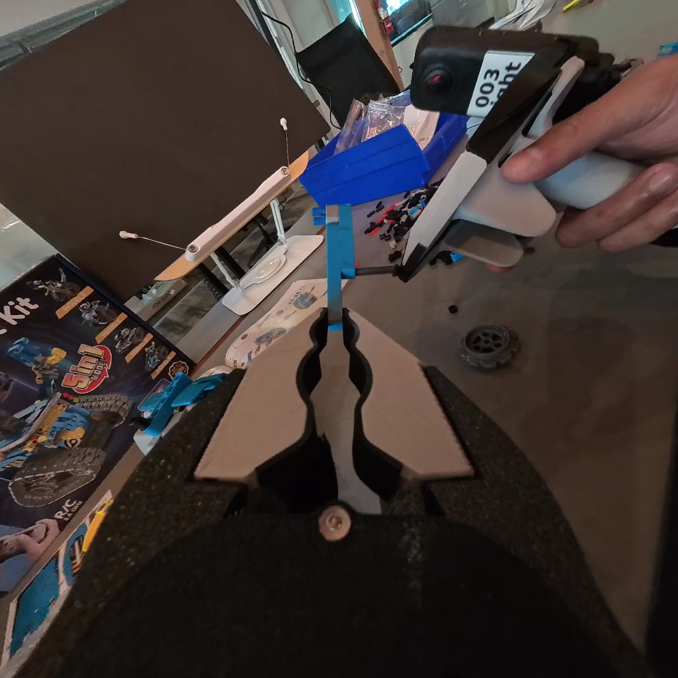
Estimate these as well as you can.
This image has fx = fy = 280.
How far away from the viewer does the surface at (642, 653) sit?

Roughly 10.5 centimetres from the viewpoint.

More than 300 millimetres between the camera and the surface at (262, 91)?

Yes.

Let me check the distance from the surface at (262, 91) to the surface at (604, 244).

Roughly 51.9 centimetres.

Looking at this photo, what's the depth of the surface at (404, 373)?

About 9.3 centimetres.

